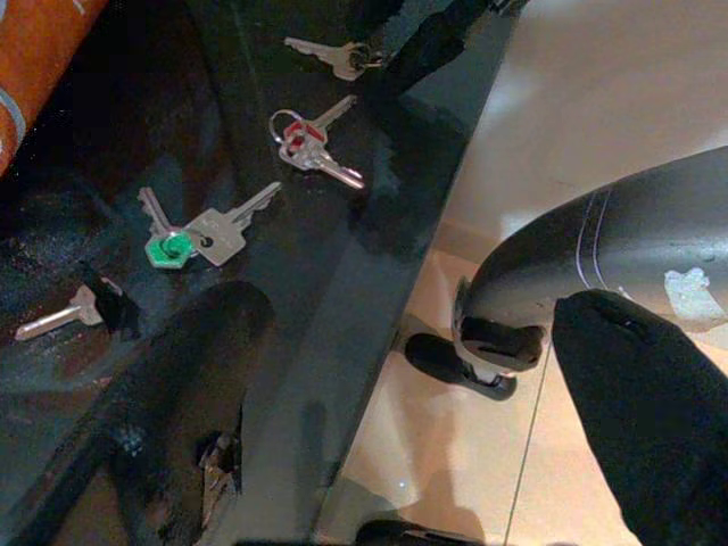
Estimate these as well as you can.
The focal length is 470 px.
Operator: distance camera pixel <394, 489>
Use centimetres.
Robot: Its depth is about 81.3cm.
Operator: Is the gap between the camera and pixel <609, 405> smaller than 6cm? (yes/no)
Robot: no
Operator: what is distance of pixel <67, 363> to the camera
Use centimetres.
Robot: Roughly 19.9cm.
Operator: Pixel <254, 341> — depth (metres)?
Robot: 0.093m or so.
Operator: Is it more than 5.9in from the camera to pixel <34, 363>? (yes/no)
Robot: yes
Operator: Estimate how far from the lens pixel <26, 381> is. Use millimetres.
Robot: Maybe 196mm.
